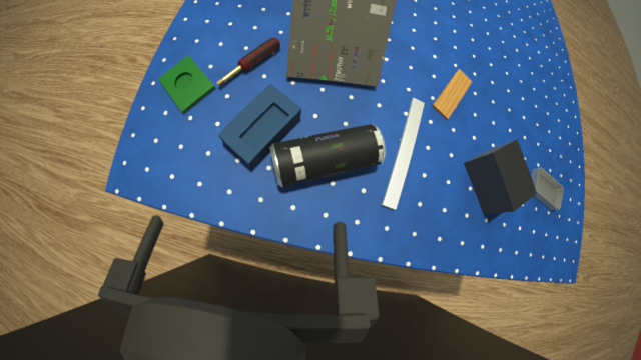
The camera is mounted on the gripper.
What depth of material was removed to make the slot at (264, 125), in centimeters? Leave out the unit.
0.8

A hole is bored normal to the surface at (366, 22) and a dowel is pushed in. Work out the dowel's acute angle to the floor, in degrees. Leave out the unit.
41

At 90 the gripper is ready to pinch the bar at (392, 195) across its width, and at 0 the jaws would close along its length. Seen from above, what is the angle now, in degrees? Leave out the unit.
71

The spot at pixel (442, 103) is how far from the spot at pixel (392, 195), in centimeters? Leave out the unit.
17.3

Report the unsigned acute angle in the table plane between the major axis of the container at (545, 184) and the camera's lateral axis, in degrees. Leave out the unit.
27

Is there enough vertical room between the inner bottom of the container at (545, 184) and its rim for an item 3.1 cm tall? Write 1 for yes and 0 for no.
0

